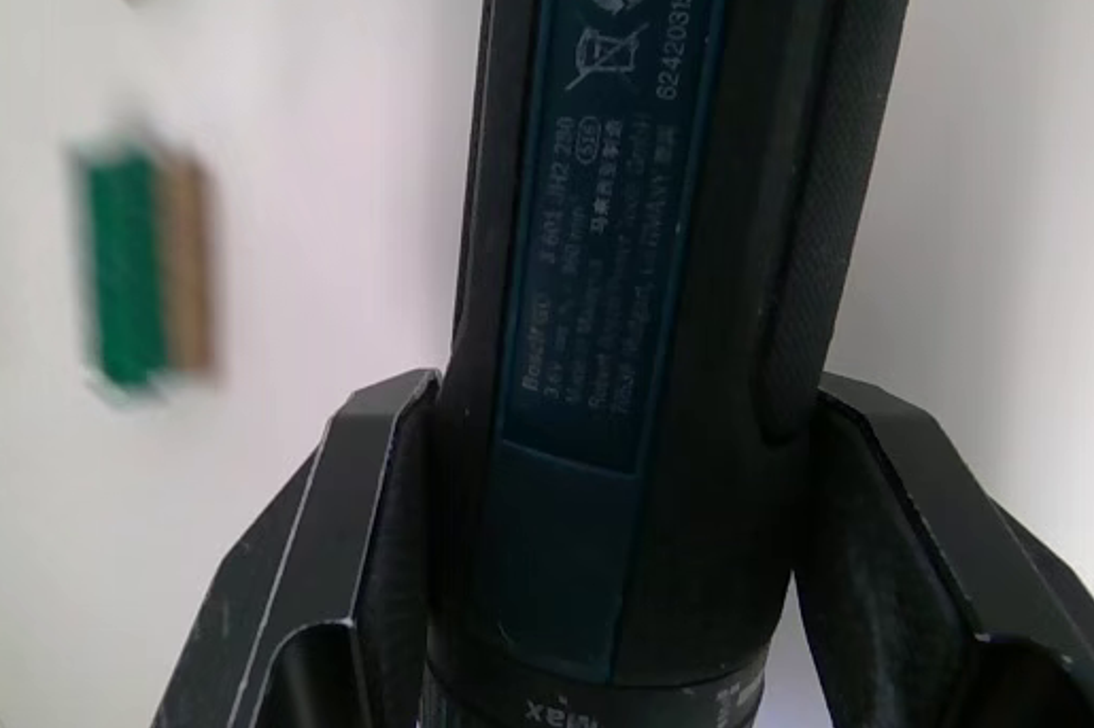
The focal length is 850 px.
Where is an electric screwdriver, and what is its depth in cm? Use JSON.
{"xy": [691, 20], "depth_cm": 6.1}
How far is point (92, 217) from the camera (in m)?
0.164
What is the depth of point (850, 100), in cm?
6.5
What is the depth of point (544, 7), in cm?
6.5
